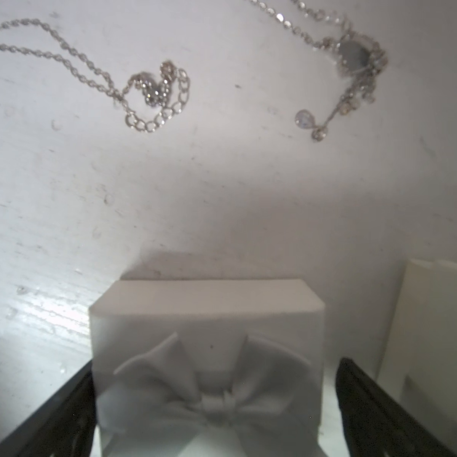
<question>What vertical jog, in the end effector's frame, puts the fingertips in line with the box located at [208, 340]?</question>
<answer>Up 23 mm.</answer>
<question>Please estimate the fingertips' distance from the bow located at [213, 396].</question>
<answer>17 mm.</answer>
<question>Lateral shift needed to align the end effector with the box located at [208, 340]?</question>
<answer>Left 4 mm.</answer>
